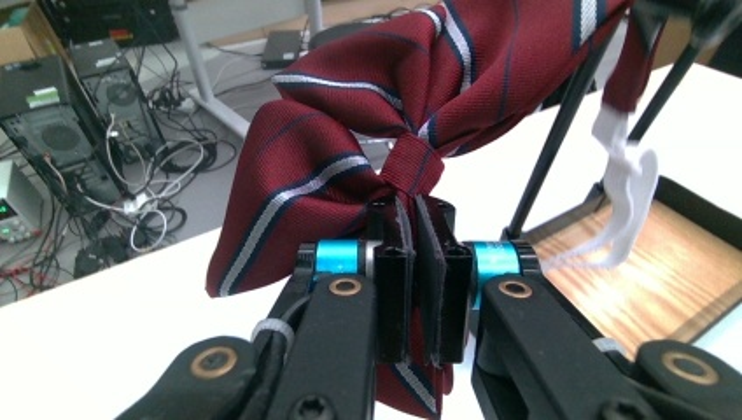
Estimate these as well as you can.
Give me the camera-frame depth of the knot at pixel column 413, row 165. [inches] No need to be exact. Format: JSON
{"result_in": 4}
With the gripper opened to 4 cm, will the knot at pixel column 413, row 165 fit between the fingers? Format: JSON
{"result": true}
